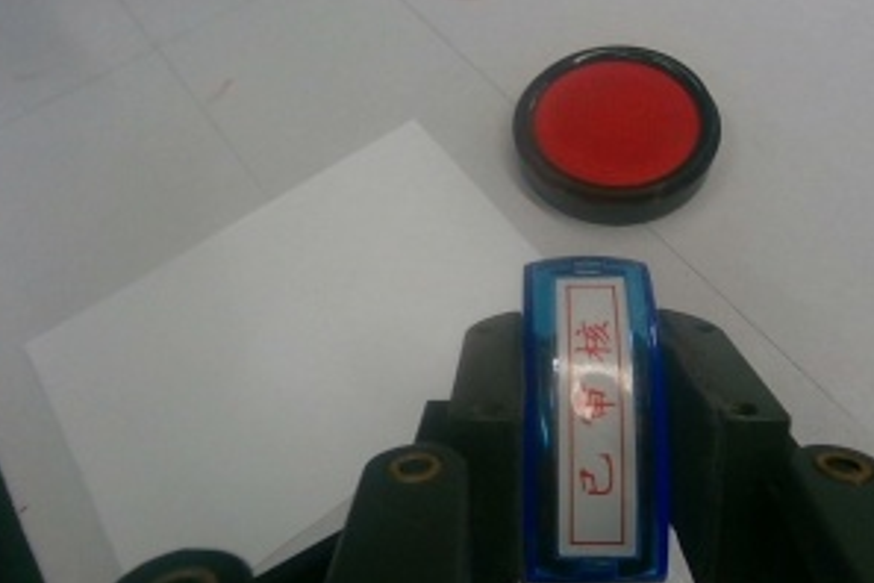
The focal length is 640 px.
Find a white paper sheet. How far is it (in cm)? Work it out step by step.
Pixel: (275, 360)
Edge pixels: (90, 483), (515, 236)
Size in the image = sqrt((515 - 90)**2 + (483 - 236)**2) = 492 px
True size ~ 14.6 cm
Distance from the camera = focal length * true size / size in the image = 640 * 14.6 / 492 = 19.0 cm
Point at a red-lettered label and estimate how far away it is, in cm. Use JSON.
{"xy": [595, 419], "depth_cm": 9.0}
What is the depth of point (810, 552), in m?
0.063
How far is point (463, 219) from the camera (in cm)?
21.5
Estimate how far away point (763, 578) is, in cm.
7.8
